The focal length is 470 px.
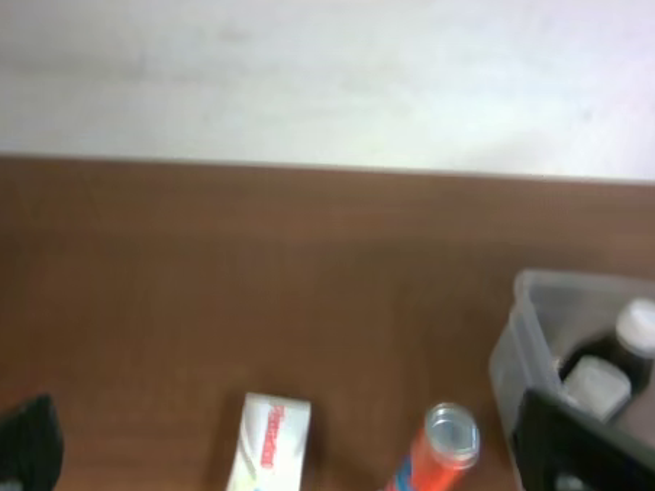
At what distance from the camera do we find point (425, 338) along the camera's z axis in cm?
45.4

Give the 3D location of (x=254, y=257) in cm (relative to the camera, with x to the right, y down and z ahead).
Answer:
(-8.1, 1.3, 51.0)

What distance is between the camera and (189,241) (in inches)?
20.44

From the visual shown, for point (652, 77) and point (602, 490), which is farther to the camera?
point (652, 77)

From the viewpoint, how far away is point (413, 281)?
0.510 m

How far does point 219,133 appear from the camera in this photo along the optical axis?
613 mm

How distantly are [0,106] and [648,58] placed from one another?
796 millimetres

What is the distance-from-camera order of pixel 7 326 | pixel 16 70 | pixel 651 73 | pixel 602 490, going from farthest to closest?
1. pixel 651 73
2. pixel 16 70
3. pixel 7 326
4. pixel 602 490

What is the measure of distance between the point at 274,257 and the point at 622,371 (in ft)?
1.068

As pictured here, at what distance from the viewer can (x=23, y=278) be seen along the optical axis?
17.79 inches

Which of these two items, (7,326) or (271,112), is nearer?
(7,326)

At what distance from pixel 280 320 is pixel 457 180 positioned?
1.143 feet

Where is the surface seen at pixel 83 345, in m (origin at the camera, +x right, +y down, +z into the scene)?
(-0.219, 0.089, 0.404)

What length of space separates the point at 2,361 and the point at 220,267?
0.706 ft

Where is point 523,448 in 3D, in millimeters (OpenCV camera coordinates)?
(39, 40, 95)

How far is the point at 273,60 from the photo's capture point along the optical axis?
0.555 m

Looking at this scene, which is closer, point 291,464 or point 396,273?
point 291,464

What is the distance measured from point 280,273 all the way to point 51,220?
27.5cm

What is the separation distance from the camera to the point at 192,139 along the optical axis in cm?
61.6

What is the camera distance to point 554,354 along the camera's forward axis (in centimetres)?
44.2

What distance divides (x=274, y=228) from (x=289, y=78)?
184 millimetres

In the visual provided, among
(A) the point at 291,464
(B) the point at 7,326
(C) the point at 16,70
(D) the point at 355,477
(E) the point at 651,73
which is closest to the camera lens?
(A) the point at 291,464

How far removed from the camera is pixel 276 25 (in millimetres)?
529
